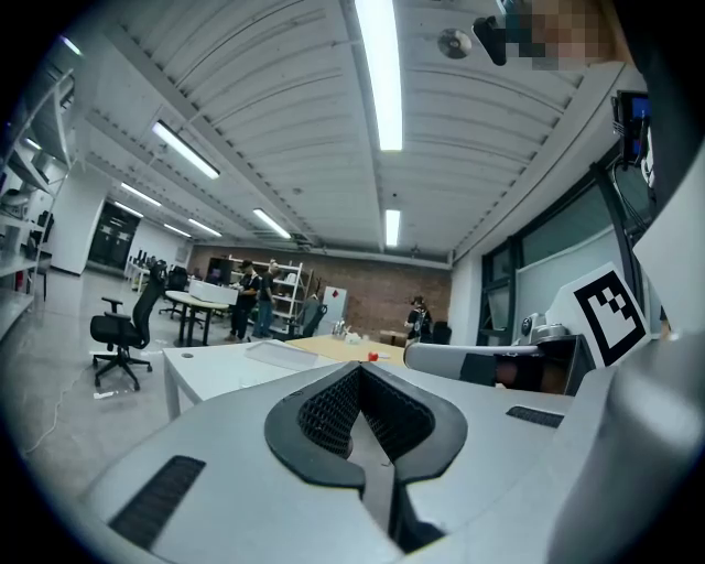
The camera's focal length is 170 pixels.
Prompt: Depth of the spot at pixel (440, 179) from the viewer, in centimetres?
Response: 185.4 cm

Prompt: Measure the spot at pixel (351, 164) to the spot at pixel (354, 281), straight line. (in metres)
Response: 3.045 m

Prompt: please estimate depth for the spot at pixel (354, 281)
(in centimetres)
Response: 454.7 cm

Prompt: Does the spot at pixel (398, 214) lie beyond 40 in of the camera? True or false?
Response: True

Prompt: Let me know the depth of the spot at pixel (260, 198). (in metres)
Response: 2.636 m

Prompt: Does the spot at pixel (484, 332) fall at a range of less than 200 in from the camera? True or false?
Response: True

